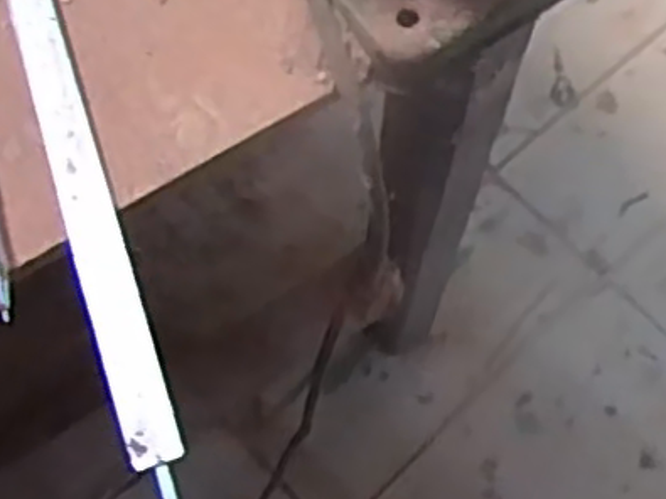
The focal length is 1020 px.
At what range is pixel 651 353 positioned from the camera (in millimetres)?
1082

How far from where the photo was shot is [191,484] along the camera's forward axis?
0.956 meters

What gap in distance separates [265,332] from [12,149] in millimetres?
527

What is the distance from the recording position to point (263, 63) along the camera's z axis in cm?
37.1

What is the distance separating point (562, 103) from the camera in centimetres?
118.3

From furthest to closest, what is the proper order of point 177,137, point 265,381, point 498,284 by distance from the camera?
point 498,284, point 265,381, point 177,137

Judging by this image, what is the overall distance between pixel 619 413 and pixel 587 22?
1.489 feet

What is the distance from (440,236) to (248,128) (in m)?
0.471

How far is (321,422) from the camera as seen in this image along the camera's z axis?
103.5 centimetres

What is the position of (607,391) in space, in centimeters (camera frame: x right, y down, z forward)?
(27.9, 14.5, 107.2)

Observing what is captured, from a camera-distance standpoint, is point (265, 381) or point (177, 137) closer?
point (177, 137)

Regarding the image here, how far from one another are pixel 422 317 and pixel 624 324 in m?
0.251

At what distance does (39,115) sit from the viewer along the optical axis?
0.352 metres

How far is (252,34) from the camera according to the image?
375mm

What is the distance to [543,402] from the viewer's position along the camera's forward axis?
3.526ft

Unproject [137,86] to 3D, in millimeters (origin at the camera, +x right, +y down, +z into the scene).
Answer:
(-72, -60, 370)

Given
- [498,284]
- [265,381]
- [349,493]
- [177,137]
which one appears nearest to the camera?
[177,137]

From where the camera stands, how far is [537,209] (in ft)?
3.730

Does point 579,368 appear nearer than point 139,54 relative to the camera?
No

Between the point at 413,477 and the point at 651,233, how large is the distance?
373 mm

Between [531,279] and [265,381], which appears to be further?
[531,279]

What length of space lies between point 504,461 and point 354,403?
0.522 ft

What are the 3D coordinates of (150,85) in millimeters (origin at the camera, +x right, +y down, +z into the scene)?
(-67, -60, 370)
